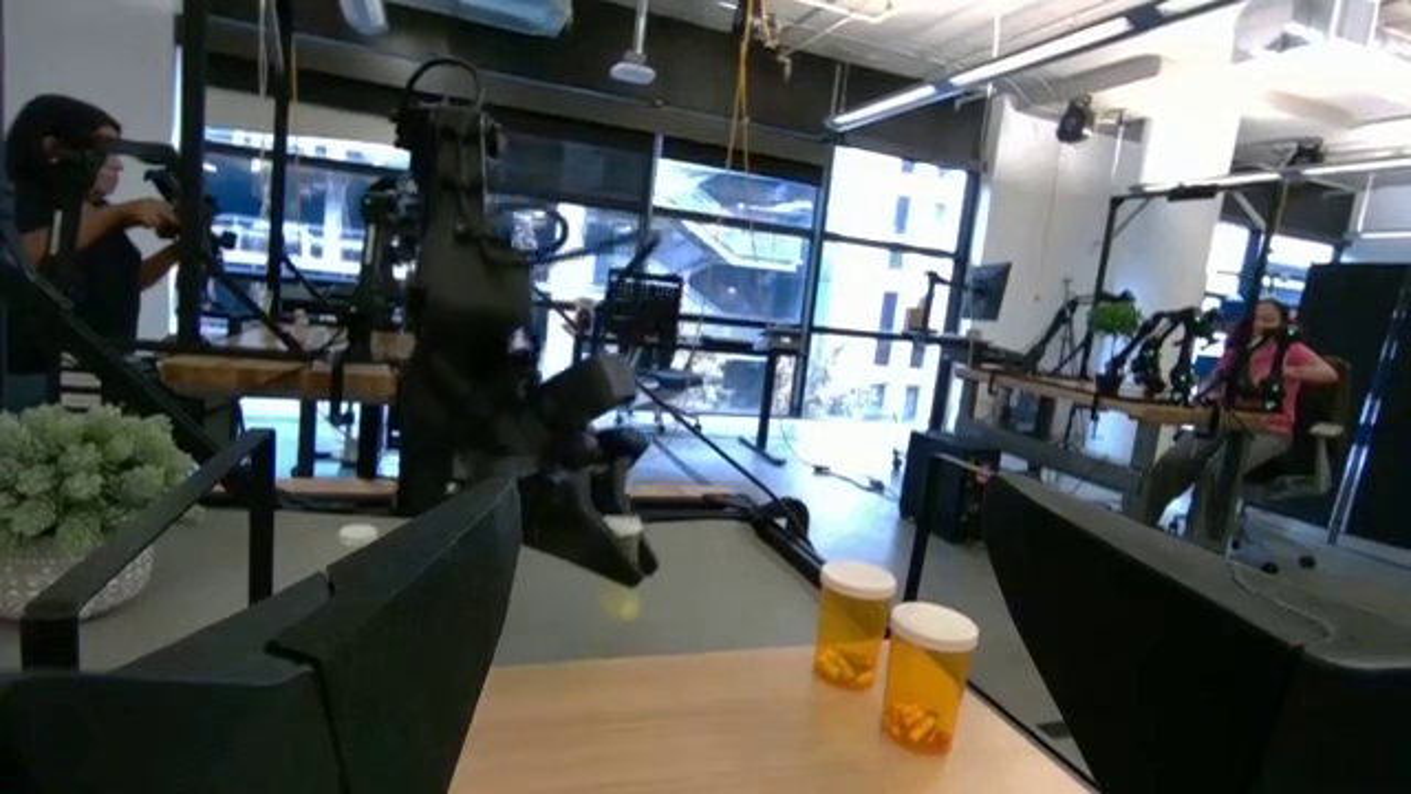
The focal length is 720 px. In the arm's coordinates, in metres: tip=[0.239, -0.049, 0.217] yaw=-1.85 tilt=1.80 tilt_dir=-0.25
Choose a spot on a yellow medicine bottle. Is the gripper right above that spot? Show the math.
Yellow medicine bottle: pixel (860, 585)
Going straight down, the gripper lands: below the image
Gap right in the image ≈ 0.102 m
Gap up in the image ≈ 0.303 m
Image right, in the arm's axes = (cos(yaw), sin(yaw)) = (cos(-1.85), sin(-1.85)) = (-0.276, -0.961)
Image up, in the arm's axes = (-sin(yaw), cos(yaw)) = (0.961, -0.276)
Move = gap right × image right + gap up × image up = 0.102 × (-0.276, -0.961) + 0.303 × (0.961, -0.276) = (0.263, -0.182) m
Target = tip + move = (0.239, -0.049) + (0.263, -0.182) = (0.502, -0.231) m
Distance to move = √(0.263² + (-0.182)²) = 0.320 m
Lined up (within 0.02 m)? 0.320 ≥ 0.02, so no
